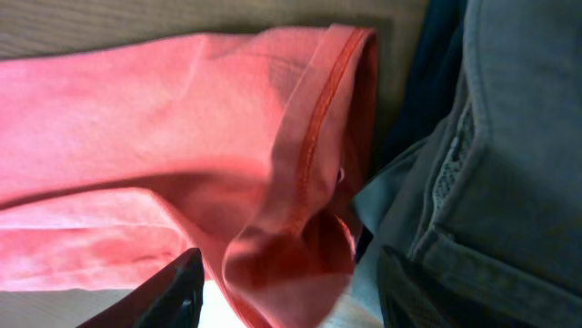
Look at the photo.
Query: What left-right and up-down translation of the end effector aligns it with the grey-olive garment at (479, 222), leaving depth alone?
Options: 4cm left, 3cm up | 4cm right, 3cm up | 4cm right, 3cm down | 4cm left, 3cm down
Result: 4cm right, 3cm up
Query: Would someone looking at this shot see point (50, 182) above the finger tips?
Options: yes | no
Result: yes
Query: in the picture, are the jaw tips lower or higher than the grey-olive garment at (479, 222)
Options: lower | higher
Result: lower
